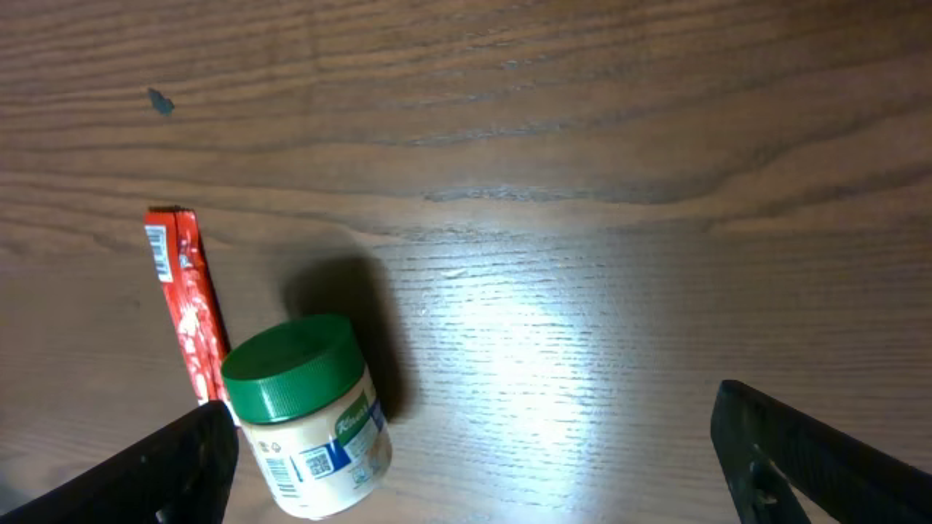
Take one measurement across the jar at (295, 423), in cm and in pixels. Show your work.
Physical span: about 6.1 cm
Endpoints: (249, 441), (374, 394)
Apparent span = sqrt((374 - 249)^2 + (441 - 394)^2) = 134 px
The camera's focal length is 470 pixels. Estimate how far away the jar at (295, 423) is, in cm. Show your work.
Distance = focal length * physical span / apparent span = 470 * 6.1 / 134 = 21.4 cm
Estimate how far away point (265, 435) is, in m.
0.21
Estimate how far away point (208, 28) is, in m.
0.22
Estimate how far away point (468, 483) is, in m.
0.28
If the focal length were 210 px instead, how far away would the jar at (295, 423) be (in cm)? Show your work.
Distance = focal length * physical span / apparent span = 210 * 6.1 / 134 = 9.6 cm
